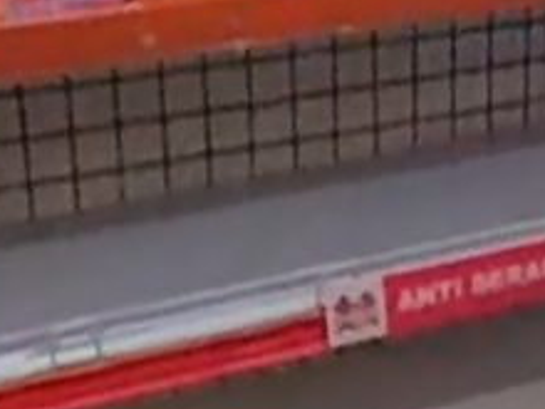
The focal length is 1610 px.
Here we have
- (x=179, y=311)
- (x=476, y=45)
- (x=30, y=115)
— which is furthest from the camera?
(x=476, y=45)

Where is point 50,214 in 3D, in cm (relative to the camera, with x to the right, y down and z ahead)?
(-21.9, 0.9, 163.9)

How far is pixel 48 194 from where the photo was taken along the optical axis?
1.63 metres

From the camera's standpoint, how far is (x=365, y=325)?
4.734 feet

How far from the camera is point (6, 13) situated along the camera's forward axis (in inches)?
48.24

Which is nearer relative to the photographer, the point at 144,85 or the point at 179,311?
the point at 179,311

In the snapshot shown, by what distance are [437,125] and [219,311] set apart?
51.9 centimetres

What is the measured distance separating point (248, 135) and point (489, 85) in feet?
1.03

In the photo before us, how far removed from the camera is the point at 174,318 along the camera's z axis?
140.1 cm

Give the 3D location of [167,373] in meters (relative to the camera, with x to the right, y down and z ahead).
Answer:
(-0.088, 0.142, 1.381)

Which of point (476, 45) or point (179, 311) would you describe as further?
point (476, 45)

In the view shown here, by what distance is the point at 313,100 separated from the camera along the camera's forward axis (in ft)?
5.75

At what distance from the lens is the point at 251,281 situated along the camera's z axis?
147.9cm

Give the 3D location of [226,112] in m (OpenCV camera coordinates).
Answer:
(-0.048, -0.096, 1.698)

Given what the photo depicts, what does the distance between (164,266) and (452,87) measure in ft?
1.52

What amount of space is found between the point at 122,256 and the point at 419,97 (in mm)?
415

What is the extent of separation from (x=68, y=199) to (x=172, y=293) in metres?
0.21

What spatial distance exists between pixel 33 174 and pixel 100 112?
10.4 centimetres

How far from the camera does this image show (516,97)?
1.87 meters

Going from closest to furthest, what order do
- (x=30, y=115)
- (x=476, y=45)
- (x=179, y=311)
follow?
(x=179, y=311)
(x=30, y=115)
(x=476, y=45)

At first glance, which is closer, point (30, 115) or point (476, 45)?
point (30, 115)

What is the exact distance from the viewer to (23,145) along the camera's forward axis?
1612 millimetres

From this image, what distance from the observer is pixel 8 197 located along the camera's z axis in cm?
161.8
